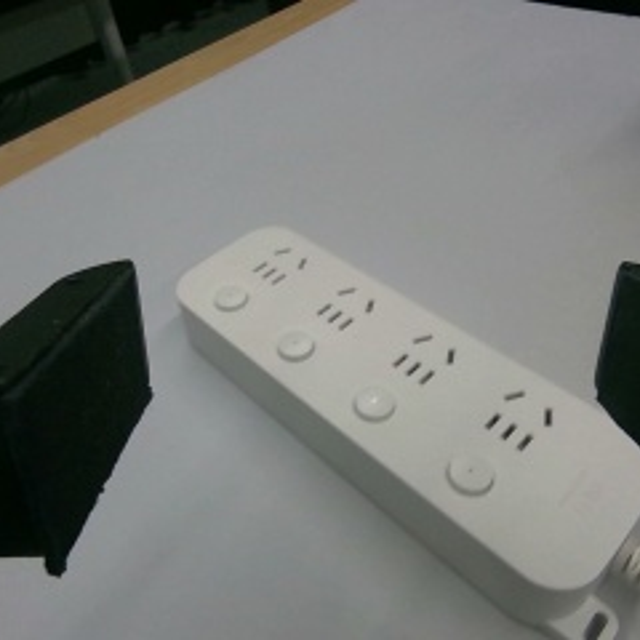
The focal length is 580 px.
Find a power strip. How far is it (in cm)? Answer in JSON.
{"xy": [497, 465], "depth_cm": 18.9}
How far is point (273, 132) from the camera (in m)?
0.422
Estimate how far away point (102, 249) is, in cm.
33.7
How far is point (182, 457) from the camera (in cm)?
23.5
